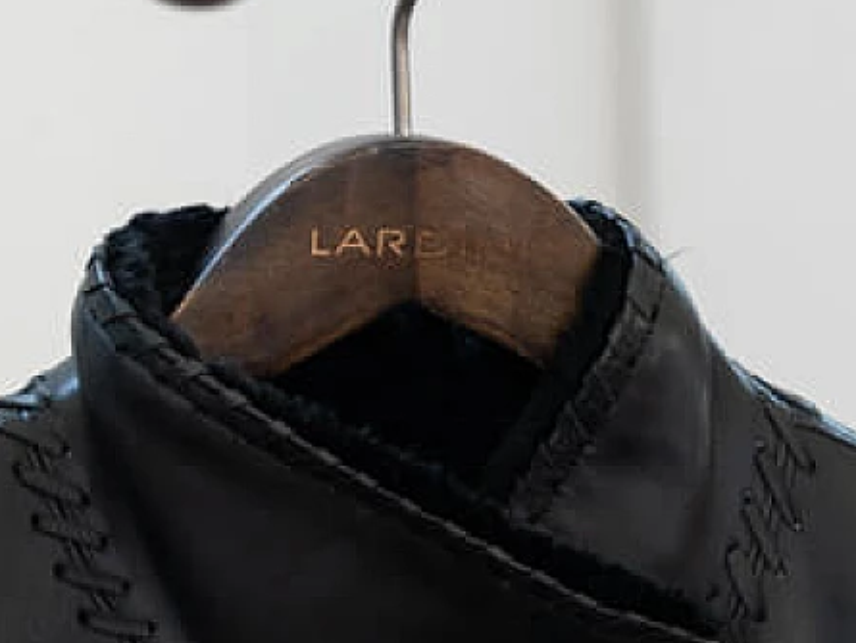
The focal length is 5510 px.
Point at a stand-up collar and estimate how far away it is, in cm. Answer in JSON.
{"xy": [416, 551], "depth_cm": 143.0}
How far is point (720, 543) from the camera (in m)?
1.484
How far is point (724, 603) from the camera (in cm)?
148.3
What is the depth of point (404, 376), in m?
1.608
